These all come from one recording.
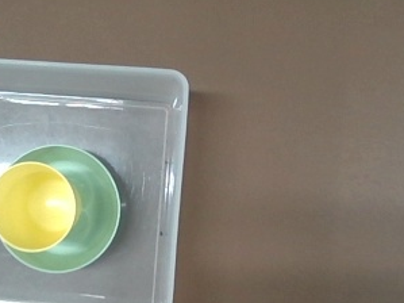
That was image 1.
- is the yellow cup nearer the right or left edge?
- Left
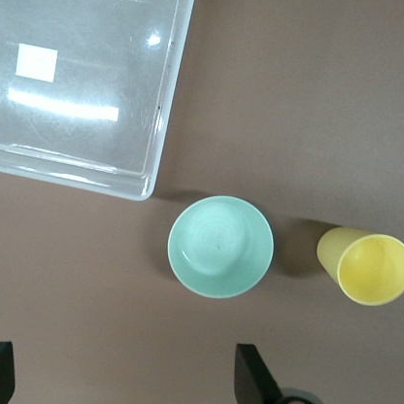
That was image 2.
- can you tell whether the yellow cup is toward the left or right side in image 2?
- Right
